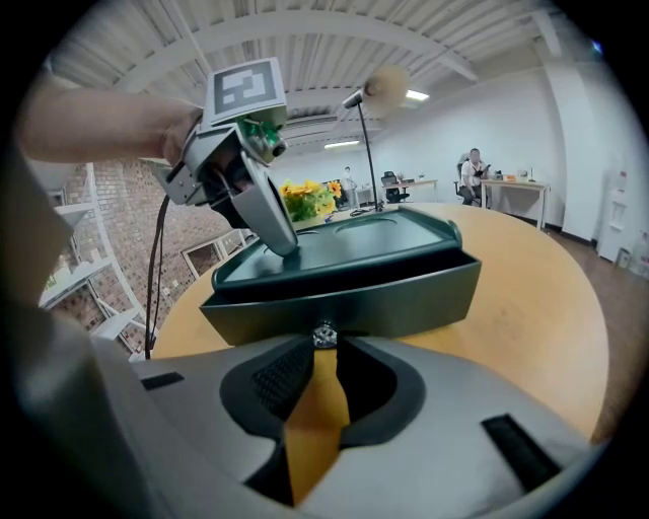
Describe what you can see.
A dark green box with a lid sits on a round wooden table, with another hand-held gripper at its lid, yellow flowers behind it, and a person sitting at a desk across a white-walled room.
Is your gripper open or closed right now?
Your gripper looks closed, or nearly so, around a small shiny knob on the box.
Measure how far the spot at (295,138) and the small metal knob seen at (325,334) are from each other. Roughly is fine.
5.1 m
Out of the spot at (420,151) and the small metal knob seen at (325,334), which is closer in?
the small metal knob seen at (325,334)
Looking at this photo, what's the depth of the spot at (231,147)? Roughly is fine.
0.1 m
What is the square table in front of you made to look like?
The table is round, with a light wood look.
